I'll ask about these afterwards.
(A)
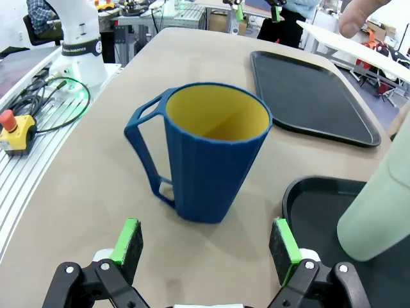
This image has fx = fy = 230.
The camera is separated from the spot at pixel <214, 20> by 111 in.
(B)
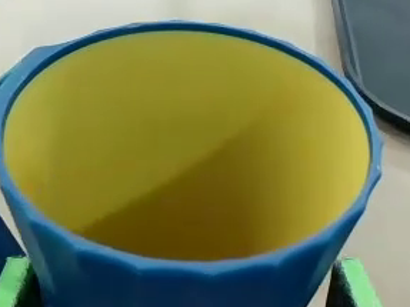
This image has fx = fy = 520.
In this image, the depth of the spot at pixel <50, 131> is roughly 5 in.
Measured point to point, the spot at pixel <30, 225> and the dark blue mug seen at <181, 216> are 4 in apart.
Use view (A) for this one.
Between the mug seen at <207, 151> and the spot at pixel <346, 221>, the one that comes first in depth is the mug seen at <207, 151>.
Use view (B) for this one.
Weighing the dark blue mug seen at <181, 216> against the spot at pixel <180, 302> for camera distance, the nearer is the spot at pixel <180, 302>.
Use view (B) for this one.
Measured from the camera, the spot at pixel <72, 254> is 3 in away.
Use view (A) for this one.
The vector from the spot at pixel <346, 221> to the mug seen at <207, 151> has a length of 7 in.
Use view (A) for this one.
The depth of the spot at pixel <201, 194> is 7 in.
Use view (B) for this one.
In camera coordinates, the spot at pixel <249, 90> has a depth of 5 in.
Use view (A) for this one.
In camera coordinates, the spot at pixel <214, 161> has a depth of 6 in.
